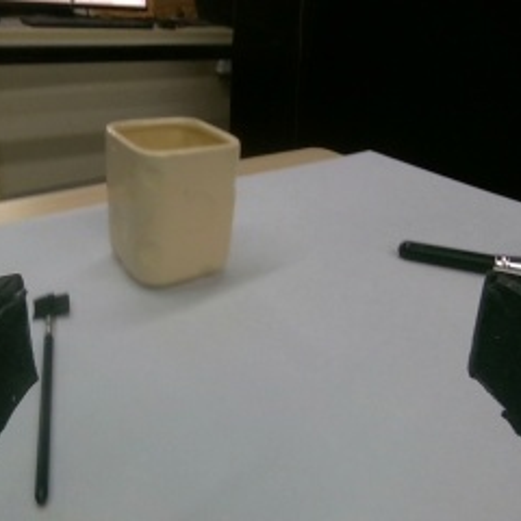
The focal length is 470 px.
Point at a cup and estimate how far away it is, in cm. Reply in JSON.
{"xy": [170, 200], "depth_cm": 32.2}
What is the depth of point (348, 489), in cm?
22.5
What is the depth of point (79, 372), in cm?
28.2
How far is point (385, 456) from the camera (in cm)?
24.3
